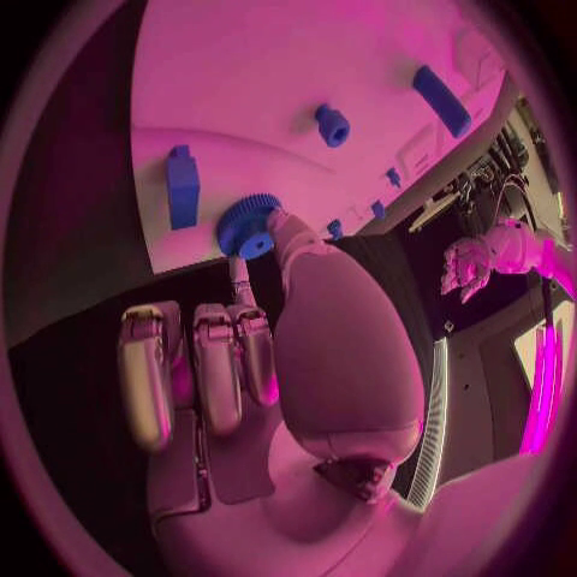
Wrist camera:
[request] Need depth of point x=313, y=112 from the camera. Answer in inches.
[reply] About 2.3 in from the camera.
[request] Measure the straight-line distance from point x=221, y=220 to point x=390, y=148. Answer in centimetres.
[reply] The distance is about 16.4 cm.
